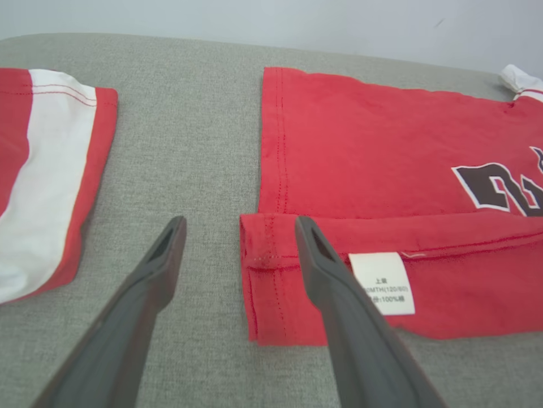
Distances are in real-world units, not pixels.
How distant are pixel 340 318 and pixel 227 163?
132 mm

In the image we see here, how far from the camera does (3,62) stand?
225mm

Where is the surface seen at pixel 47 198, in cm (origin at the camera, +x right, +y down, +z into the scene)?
(-11.9, -0.3, 13.2)

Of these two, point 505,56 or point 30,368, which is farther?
point 505,56

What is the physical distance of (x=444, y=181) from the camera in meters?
0.197

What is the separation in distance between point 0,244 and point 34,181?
43 millimetres

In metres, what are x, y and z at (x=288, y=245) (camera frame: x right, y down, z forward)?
(0.008, 0.021, 0.144)

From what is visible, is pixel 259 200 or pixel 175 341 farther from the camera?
pixel 259 200

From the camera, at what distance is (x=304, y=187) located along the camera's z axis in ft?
0.573

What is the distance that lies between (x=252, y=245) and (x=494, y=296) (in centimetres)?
13.4

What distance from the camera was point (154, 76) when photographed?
8.90 inches

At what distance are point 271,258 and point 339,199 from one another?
61 mm

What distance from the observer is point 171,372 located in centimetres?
11.9

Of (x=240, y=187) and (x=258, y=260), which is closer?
(x=258, y=260)

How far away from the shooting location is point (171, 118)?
0.645 feet

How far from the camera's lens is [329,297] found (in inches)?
3.02

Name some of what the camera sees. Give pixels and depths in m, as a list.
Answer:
- garment (384,141): 0.212 m

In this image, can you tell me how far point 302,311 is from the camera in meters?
0.138
